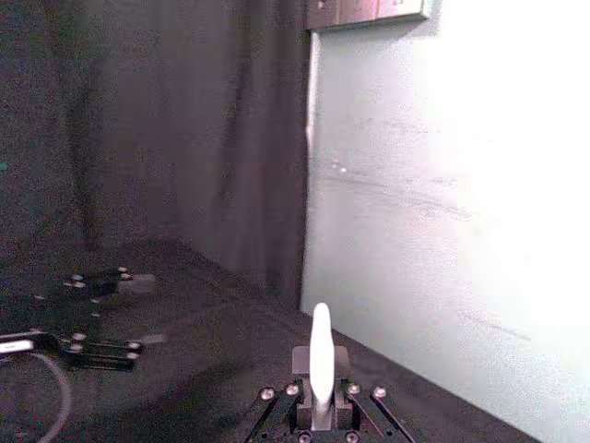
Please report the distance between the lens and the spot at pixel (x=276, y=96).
82.8 centimetres.

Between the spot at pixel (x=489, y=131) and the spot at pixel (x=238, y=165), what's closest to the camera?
The spot at pixel (x=489, y=131).

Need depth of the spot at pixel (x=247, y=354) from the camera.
46.1 centimetres.

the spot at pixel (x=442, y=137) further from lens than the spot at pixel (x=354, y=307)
Nope.

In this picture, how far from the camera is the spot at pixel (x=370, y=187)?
79.9 centimetres.

